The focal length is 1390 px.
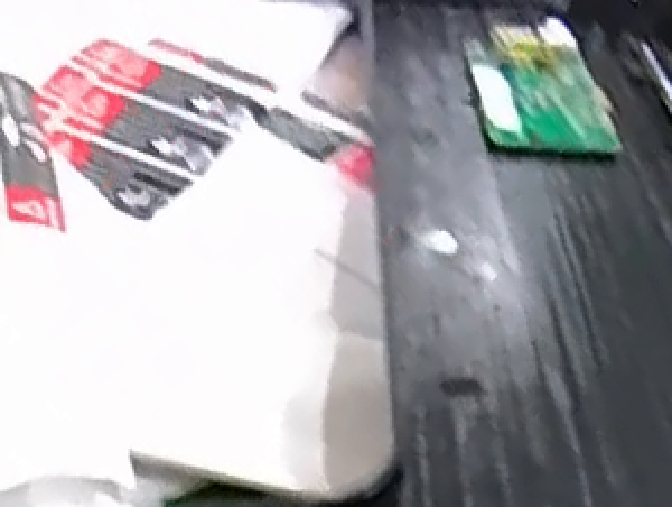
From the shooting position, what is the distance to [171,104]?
1.777 ft

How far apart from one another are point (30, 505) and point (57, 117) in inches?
8.91

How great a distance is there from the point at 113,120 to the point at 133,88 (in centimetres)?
1.5

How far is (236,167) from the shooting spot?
0.502 meters

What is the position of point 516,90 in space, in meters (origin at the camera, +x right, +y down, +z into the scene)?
(0.069, -0.062, 0.541)

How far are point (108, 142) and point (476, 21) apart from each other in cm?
16.8

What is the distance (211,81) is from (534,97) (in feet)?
0.417

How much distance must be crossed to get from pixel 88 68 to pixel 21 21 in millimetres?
153

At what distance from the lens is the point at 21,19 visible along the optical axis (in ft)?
2.290

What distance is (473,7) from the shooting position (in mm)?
613

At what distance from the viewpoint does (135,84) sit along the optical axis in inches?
21.87

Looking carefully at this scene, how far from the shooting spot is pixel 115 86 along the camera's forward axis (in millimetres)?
557

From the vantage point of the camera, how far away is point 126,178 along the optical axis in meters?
0.521

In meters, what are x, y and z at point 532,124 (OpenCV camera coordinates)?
(0.073, -0.048, 0.520)

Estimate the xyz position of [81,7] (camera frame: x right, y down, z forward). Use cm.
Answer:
(-13.1, -12.7, 72.2)

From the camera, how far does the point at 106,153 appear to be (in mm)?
535

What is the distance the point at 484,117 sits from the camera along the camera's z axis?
51.7 cm
